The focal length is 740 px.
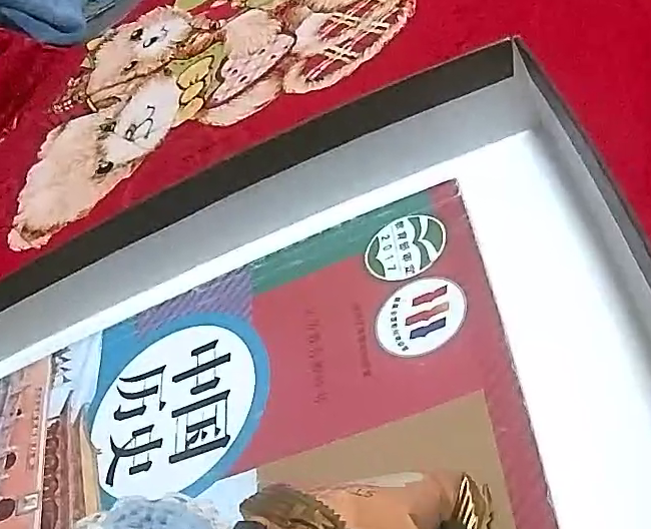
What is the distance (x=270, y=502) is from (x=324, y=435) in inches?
3.14

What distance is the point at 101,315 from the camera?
1.035 ft

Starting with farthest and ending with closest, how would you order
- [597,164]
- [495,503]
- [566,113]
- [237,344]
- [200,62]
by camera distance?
[200,62] > [237,344] > [566,113] > [597,164] > [495,503]

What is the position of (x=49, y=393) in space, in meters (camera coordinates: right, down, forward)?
(-0.117, 0.052, 0.297)

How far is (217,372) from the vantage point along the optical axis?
0.841 feet

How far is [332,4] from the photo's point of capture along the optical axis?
0.46 metres

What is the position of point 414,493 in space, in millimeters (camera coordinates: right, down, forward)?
(16, 41, 129)

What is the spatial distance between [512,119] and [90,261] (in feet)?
0.60

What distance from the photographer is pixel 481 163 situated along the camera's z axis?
0.876 feet

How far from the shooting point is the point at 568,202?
0.24 m

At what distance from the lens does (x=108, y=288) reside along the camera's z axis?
1.027 ft

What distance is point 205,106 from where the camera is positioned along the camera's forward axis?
17.26 inches

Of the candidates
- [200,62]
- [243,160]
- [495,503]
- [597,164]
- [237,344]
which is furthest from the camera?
[200,62]

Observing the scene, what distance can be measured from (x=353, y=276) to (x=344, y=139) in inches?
2.23

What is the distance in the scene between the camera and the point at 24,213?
1.530 feet

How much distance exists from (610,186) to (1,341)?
274 mm

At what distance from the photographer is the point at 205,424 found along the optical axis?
0.24 m

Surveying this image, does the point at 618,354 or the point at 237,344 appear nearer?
the point at 618,354

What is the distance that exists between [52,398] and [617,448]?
0.22 m

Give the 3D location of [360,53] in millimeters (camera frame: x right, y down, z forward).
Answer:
(18, -115, 394)

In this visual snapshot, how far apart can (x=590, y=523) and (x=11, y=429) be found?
238mm

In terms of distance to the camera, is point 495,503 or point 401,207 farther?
point 401,207

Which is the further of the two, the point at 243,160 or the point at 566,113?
the point at 243,160
